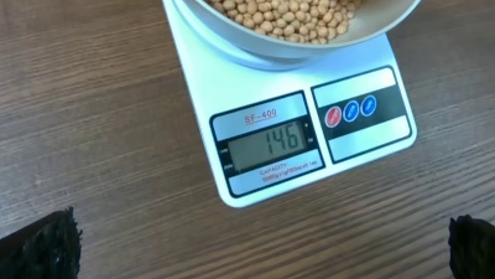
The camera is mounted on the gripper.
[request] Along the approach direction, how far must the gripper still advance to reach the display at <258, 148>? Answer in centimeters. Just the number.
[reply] 15.2
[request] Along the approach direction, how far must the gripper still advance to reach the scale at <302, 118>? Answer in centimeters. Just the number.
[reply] 16.9
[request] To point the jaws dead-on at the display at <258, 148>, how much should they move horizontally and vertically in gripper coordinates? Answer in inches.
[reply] 0.4 left, then 3.0 down
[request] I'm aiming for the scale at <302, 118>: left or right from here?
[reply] right
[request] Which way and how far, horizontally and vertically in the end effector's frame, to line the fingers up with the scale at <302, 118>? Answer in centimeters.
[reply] 1.9 right, then 6.4 down
